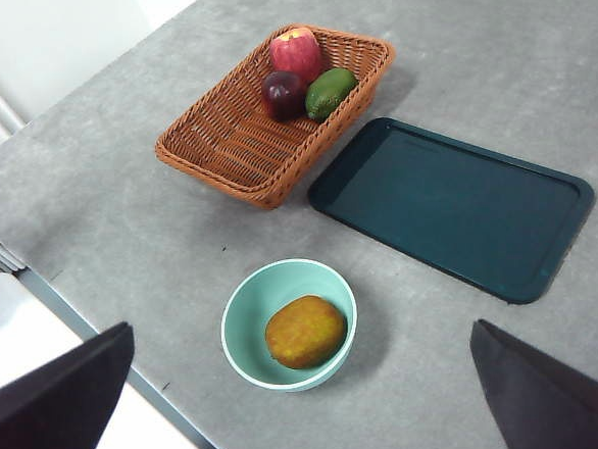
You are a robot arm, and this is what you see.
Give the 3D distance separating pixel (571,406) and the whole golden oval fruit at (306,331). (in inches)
Approx. 12.6 inches.
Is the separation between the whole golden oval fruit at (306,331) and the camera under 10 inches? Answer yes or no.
No.
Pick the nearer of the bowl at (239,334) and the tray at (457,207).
The bowl.
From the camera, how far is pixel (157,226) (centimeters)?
Approx. 56.6 centimeters.
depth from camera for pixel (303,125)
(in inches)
Approx. 23.7 inches.
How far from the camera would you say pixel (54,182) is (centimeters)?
Approx. 65.7 centimeters.
